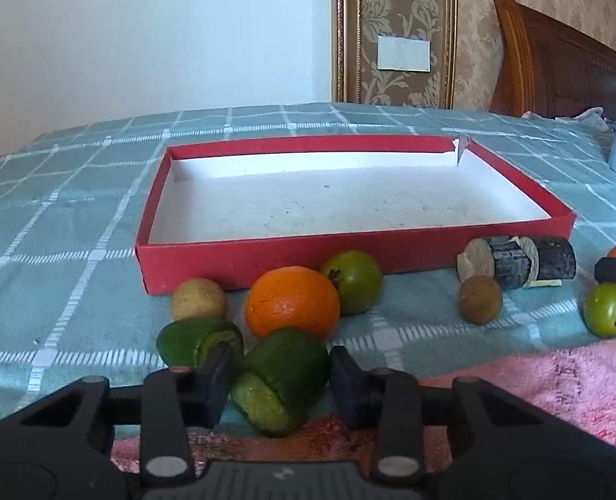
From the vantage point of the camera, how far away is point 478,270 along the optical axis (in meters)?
0.217

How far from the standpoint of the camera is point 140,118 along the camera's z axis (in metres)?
0.624

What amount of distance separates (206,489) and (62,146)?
1.968ft

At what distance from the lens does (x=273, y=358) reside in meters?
0.134

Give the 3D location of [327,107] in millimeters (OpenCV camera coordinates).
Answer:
(36, -249, 655)

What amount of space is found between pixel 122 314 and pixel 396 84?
94.0cm

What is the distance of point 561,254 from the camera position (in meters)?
0.213

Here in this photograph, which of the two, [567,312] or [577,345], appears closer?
[577,345]

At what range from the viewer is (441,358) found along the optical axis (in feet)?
0.588

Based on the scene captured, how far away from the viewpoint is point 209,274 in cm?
20.7

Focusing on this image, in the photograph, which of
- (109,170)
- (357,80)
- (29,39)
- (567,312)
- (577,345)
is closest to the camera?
(577,345)

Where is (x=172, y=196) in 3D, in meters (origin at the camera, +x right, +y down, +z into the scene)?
(-0.115, -0.046, 0.318)

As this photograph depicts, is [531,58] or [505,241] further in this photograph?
[531,58]

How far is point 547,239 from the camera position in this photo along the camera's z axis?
22.0cm

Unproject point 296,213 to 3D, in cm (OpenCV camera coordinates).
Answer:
(-0.9, -2.8, 29.9)

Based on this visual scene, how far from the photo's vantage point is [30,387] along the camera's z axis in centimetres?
14.8

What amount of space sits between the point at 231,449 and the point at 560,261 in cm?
21.5

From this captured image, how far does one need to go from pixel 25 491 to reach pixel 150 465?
2.4cm

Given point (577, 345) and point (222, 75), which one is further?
point (222, 75)

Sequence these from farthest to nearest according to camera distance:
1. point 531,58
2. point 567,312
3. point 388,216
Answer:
point 531,58 → point 388,216 → point 567,312

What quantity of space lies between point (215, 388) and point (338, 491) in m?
0.059

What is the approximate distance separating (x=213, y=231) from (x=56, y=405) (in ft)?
0.672

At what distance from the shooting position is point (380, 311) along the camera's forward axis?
21.1cm
